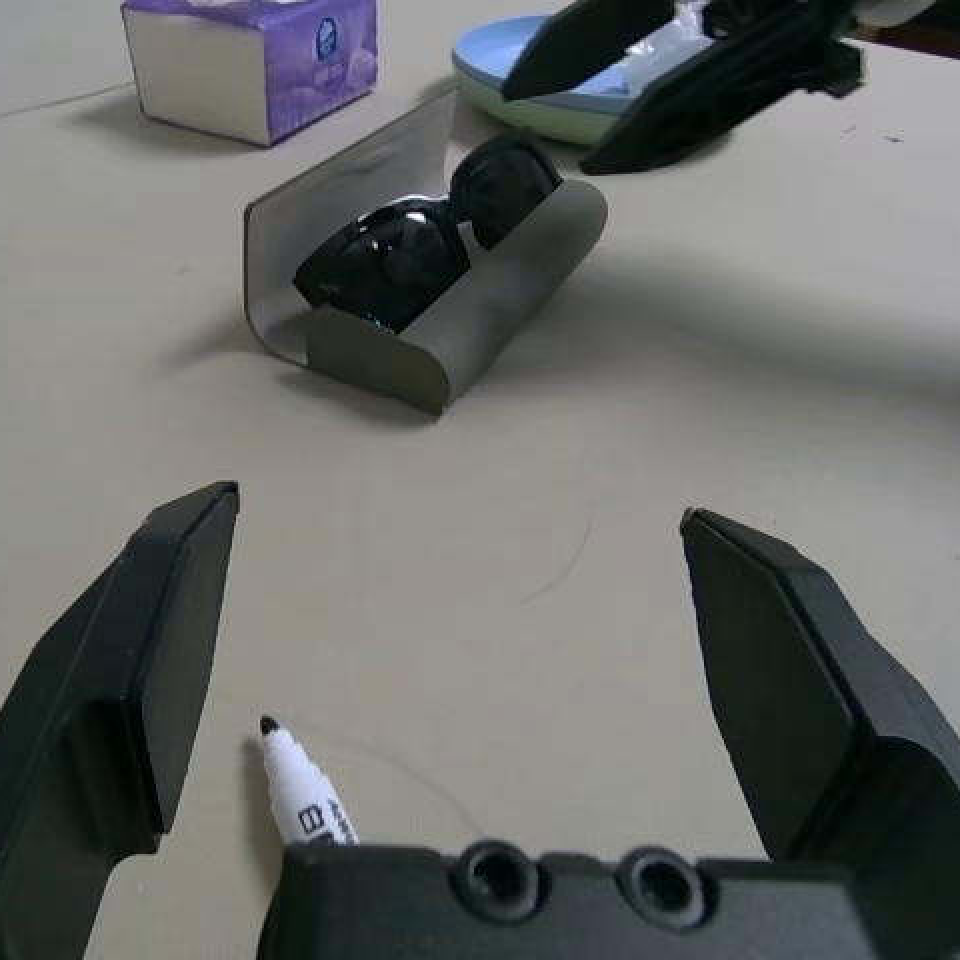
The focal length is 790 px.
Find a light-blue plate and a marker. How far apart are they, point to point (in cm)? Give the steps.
Light-blue plate: at (577, 115), depth: about 41.2 cm
Marker: at (309, 815), depth: about 16.1 cm
Difference across the image: about 28.8 cm
Depth difference = 41.2 - 16.1 = 25.1 cm
Distance = sqrt(difference across the image^2 + depth difference^2) = sqrt(28.8^2 + 25.1^2) = 38.2 cm
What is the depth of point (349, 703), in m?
0.187
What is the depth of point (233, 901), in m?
0.153
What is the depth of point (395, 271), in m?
0.286
